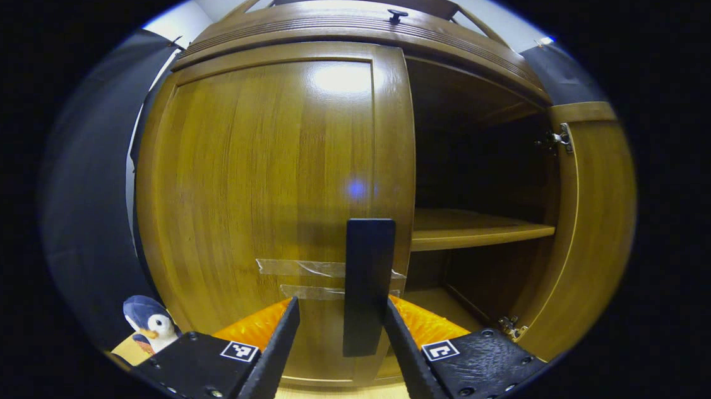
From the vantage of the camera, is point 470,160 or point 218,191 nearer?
point 218,191

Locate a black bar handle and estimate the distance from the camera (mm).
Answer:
(369, 285), 117 mm

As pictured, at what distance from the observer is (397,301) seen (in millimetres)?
117

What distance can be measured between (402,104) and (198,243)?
210 millimetres

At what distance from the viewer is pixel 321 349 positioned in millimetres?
149

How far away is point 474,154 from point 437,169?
0.113 m

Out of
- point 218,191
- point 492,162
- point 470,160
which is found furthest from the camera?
point 470,160

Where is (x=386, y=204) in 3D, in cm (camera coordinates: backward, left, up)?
(-14.5, -2.2, -0.4)

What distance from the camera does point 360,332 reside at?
0.118 m

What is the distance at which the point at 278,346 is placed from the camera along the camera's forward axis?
0.225 feet

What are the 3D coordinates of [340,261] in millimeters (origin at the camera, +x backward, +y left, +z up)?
(-145, 11, -54)

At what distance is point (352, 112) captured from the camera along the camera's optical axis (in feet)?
0.453

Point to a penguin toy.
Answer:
[150,326]

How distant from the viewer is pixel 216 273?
132mm

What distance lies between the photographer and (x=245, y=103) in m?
0.124

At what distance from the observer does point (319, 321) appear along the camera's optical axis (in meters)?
0.145

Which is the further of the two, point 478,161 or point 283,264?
point 478,161

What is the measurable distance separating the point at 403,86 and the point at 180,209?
217 millimetres

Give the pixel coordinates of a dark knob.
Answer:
(396, 13)

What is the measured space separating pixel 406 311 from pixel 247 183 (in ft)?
0.477
